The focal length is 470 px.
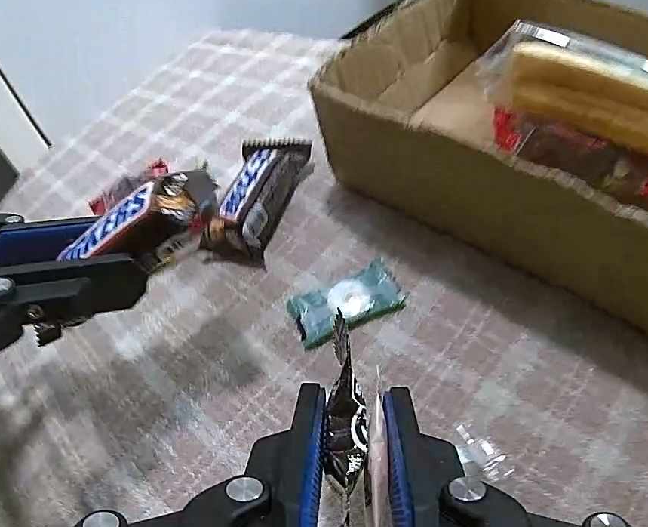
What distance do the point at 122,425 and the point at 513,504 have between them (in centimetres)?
17.1

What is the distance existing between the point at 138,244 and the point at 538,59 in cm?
18.2

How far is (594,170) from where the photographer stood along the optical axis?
0.183 m

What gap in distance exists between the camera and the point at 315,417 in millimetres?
98

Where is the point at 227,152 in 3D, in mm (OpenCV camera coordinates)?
(-62, -72, 290)

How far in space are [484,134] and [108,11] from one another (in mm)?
366

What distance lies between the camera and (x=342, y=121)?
0.628ft

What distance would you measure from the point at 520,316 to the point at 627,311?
45mm

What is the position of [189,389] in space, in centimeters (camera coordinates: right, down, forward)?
(-5.8, 5.3, 18.8)

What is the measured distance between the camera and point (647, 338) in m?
0.153

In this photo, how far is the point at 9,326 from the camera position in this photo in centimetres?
10.8

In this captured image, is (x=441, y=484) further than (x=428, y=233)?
No

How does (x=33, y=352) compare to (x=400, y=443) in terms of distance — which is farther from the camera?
(x=33, y=352)

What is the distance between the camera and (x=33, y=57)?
1.081 ft

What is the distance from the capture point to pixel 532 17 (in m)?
0.242

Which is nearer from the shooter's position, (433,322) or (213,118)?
(433,322)

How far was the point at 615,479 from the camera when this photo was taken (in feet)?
0.414
